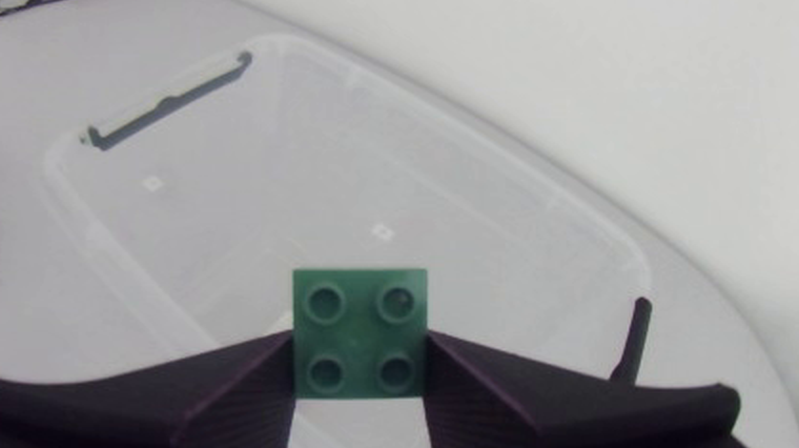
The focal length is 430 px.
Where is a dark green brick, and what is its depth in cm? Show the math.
Position in the image: (361, 338)
Edge pixels: (360, 269), (360, 399)
Apparent size = 399 − 269 = 130 px
True size ≈ 3.1 cm
Distance = focal length × true size ÷ apparent size = 430 × 3.1 ÷ 130 = 10.3 cm
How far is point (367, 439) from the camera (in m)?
0.286
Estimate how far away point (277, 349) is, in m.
0.082
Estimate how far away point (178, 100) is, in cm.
23.5
